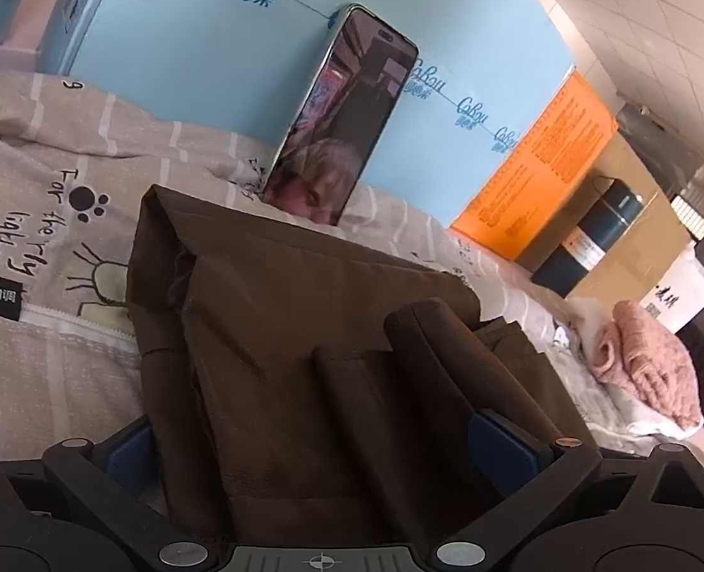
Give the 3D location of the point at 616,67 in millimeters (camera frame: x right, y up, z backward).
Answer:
(3270, 2680, -4688)

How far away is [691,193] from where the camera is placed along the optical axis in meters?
5.120

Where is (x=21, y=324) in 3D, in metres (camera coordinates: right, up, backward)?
(-0.109, -0.012, -0.129)

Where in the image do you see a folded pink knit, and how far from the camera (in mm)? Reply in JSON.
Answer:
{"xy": [645, 366], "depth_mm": 462}

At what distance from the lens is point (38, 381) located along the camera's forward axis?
120 mm

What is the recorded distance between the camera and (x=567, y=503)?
7.5 centimetres

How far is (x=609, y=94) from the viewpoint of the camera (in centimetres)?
537.3

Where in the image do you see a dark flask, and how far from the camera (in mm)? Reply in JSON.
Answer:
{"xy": [594, 233], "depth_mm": 651}

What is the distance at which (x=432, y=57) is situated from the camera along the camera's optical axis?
0.351m

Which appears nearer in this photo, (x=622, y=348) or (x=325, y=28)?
(x=325, y=28)

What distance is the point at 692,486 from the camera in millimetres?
71

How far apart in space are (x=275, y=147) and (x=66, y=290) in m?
0.210

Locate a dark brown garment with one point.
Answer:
(297,347)

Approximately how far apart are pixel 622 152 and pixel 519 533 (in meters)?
0.763

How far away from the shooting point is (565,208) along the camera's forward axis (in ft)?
2.288

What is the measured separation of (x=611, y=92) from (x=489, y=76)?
6.500 meters

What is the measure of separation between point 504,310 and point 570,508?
0.357 m

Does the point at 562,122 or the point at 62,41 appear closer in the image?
the point at 62,41

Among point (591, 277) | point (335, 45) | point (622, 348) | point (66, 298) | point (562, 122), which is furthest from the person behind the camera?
point (591, 277)

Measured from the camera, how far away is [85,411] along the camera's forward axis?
125 mm
